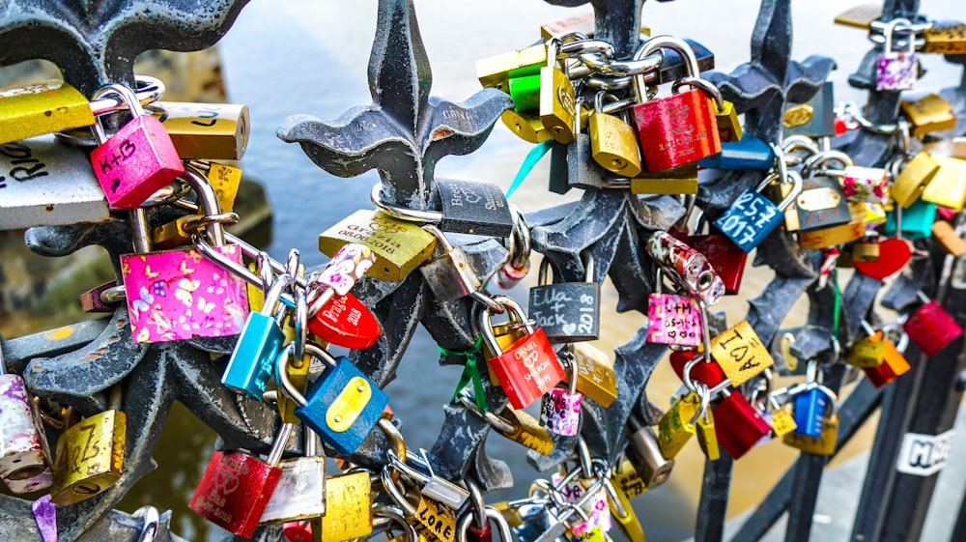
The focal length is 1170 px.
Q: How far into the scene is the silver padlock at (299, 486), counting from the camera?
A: Roughly 0.595m.
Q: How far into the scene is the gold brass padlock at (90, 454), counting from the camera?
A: Roughly 0.540m.
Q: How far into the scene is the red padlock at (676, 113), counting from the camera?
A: Roughly 0.651m.
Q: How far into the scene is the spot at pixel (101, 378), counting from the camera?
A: Roughly 0.547m.
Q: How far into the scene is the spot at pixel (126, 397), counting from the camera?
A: Roughly 0.568m.
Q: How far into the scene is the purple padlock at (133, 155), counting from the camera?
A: Roughly 0.492m.
